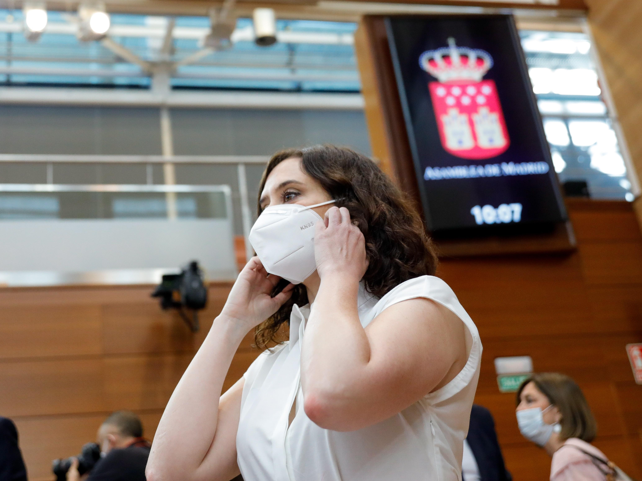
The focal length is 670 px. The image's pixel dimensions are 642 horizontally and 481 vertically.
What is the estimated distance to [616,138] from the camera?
595 cm

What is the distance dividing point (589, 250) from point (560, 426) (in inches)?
124

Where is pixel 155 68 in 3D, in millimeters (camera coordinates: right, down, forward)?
(-2514, -2612, 10043)

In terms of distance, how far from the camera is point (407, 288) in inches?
43.4

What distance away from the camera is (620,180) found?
19.4 feet

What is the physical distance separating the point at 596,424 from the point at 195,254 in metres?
3.31

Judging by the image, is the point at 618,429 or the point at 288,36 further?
the point at 288,36

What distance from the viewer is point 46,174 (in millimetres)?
7018

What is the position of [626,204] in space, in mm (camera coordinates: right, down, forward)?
(2630, -311, 5799)

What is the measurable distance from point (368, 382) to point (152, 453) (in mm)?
489

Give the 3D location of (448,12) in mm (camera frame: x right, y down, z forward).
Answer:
(1102, -1979, 5794)

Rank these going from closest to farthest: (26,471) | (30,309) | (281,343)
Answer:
(281,343), (26,471), (30,309)

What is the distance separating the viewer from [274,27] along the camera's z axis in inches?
236

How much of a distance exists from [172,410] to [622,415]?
4.55 m

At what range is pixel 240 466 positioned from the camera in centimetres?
118

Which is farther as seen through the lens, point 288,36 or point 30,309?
point 288,36

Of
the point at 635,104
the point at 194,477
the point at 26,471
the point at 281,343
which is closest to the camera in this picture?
the point at 194,477

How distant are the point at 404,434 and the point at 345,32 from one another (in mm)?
9589

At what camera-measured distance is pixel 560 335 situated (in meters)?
5.04

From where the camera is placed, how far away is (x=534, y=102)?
5358mm

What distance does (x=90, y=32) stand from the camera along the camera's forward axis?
5.69 m

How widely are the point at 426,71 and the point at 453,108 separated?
38 centimetres

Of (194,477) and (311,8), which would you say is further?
(311,8)
